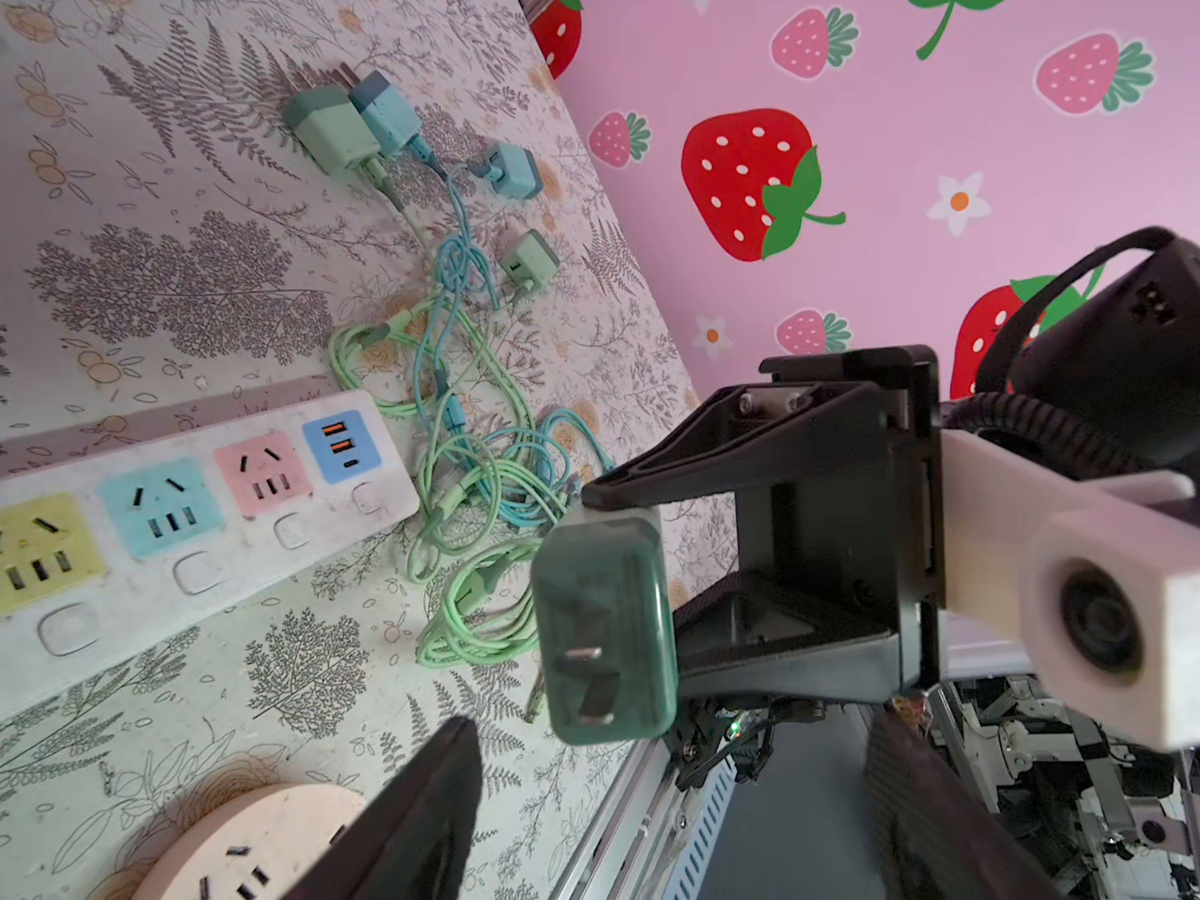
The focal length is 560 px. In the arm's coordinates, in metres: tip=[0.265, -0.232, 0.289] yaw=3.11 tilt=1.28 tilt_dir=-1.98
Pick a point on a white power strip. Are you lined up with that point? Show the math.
White power strip: pixel (62, 563)
Where the gripper would land if it went straight down: (147, 824)
Gap right in the picture ≈ -0.070 m
Gap up in the picture ≈ 0.076 m
Picture right, in the arm's axes = (cos(yaw), sin(yaw)) = (cos(3.11), sin(3.11)) = (-1.000, 0.032)
Picture up, in the arm's axes = (-sin(yaw), cos(yaw)) = (-0.032, -1.000)
Move = gap right × picture right + gap up × picture up = -0.070 × (-1.000, 0.032) + 0.076 × (-0.032, -1.000) = (0.068, -0.078) m
New position = tip + move = (0.265, -0.232) + (0.068, -0.078) = (0.333, -0.310) m
Distance to move = √(0.068² + (-0.078)²) = 0.103 m
Lined up (within 0.02 m)? 0.103 ≥ 0.02, so no
